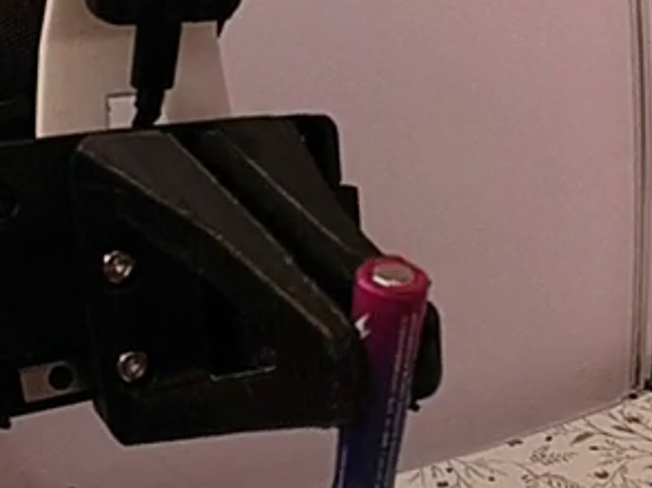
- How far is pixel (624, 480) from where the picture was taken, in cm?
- about 65.8 cm
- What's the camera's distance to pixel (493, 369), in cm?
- about 80.6 cm
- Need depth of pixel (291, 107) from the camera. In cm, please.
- about 66.6 cm
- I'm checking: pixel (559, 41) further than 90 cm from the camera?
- no
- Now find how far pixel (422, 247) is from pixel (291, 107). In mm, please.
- about 192 mm
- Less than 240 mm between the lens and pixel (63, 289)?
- yes
